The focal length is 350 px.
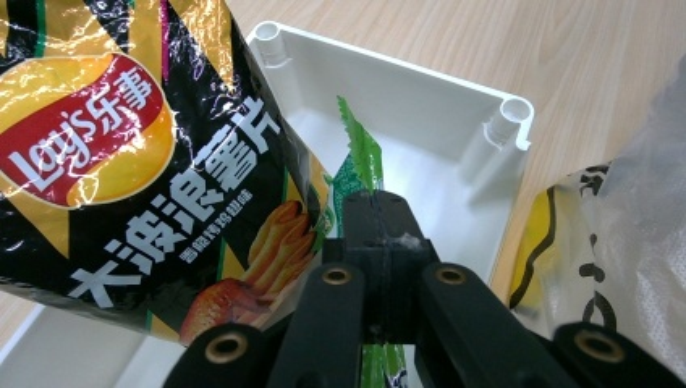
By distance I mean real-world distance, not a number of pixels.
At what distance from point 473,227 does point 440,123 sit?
7.8 cm

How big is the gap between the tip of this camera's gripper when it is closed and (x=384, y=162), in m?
0.173

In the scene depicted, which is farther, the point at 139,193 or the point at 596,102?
the point at 596,102

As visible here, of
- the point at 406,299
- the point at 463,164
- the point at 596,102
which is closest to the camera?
the point at 406,299

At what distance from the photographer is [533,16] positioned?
0.337 meters

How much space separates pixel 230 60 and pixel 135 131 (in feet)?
0.157

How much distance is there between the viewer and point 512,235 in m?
0.253

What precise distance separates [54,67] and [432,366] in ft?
0.499

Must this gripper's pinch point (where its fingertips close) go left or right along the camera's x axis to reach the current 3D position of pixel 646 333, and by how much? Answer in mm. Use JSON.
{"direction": "right", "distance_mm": 101}

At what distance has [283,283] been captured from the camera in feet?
0.648

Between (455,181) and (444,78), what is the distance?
87mm

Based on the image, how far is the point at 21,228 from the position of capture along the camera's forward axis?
0.116 meters

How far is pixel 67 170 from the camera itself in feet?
0.394

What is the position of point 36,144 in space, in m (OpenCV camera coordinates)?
(-0.102, -0.017, 0.116)

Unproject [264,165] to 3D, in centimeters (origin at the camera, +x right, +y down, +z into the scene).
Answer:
(-3.6, -1.3, 16.1)

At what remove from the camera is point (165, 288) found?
0.496 feet

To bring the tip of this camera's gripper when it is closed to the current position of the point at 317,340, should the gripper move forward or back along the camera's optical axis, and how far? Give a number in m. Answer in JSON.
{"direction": "back", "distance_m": 0.058}

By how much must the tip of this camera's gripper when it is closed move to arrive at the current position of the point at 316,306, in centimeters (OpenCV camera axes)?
(-1.4, 1.3, -5.0)

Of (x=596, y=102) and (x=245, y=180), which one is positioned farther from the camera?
(x=596, y=102)

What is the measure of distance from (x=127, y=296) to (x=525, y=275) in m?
0.204

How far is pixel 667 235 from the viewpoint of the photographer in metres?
0.132

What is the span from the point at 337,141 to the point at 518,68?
0.581 feet

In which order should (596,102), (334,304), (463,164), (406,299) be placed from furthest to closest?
(596,102)
(463,164)
(406,299)
(334,304)

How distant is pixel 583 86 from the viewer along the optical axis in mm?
301

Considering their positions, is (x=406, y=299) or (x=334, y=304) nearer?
(x=334, y=304)

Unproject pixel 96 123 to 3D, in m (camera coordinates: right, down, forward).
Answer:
(-0.088, -0.025, 0.125)

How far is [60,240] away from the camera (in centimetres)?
12.3
